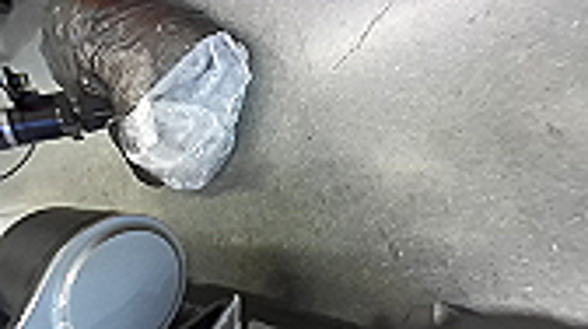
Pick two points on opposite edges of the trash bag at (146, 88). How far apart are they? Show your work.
Real span: about 31.3 cm
Opposite edges: (52, 64), (235, 112)
Apparent span = sqrt((235 - 52)^2 + (112 - 64)^2) = 189 px
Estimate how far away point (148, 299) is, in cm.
30.9
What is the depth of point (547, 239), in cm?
31.7
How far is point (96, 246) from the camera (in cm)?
27.5
